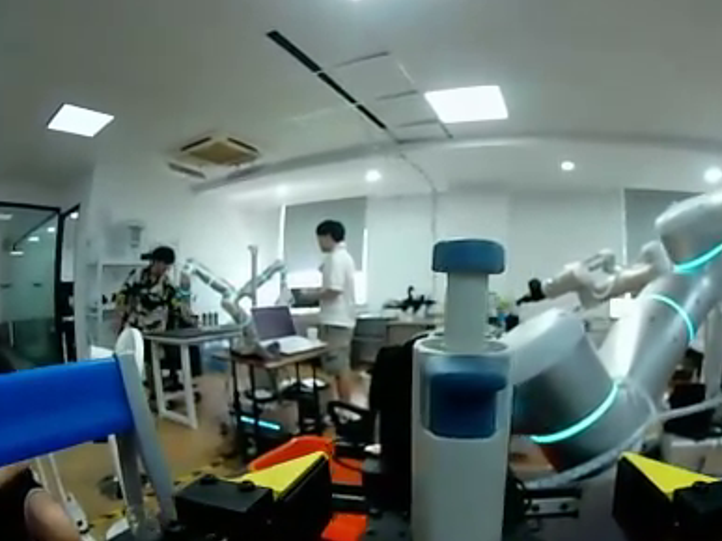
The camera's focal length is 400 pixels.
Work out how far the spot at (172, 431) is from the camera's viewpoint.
approx. 2.80 meters
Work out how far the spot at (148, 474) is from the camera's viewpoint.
approx. 0.31 meters
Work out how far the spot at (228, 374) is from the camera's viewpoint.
approx. 4.88 meters
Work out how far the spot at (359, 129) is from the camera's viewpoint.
approx. 3.75 meters
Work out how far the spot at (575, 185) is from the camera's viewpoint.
approx. 4.59 meters
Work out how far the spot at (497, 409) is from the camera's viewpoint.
approx. 0.08 meters
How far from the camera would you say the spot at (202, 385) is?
approx. 4.33 meters
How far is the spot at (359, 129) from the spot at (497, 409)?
approx. 3.94 meters
